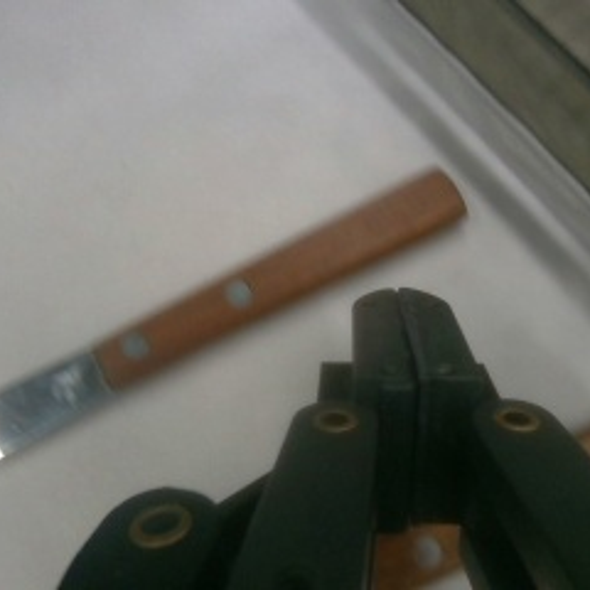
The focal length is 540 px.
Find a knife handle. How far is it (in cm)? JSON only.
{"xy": [419, 207], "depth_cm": 13.6}
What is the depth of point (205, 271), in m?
0.14
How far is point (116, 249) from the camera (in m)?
0.14
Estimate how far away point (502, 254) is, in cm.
14.3
